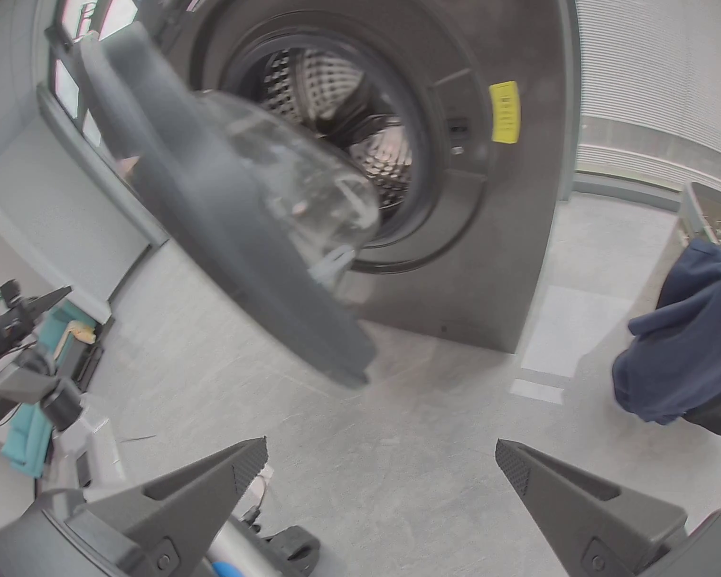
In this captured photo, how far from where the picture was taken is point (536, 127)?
16.4 centimetres

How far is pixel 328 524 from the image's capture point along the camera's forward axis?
15.16 inches

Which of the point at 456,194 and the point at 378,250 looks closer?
the point at 456,194

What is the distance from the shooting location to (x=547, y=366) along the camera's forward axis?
0.43m

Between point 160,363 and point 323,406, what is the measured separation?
1.05 metres

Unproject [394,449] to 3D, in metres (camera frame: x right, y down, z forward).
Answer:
(0.069, 0.337, 0.454)

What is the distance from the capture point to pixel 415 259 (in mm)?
387

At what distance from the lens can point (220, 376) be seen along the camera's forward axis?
802 millimetres

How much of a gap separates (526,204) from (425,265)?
17.9cm

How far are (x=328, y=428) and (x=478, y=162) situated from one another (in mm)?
594

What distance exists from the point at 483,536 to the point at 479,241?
50.6cm

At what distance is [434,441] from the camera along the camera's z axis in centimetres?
43.4

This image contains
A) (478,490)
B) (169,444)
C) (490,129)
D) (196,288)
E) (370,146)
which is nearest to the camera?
(490,129)

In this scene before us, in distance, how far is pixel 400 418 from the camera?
49.3 centimetres

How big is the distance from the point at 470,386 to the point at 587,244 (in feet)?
1.89

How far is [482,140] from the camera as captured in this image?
0.20 m

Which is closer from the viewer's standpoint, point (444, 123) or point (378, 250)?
point (444, 123)

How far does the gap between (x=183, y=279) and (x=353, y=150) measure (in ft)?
5.31

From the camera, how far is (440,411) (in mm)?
469

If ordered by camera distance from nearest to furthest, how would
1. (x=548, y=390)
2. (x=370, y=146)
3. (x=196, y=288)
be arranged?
(x=548, y=390), (x=370, y=146), (x=196, y=288)

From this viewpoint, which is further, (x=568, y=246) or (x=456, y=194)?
(x=568, y=246)

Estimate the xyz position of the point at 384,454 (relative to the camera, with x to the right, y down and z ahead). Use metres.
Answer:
(0.049, 0.351, 0.452)

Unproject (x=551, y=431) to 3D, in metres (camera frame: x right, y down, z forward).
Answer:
(0.371, 0.270, 0.350)
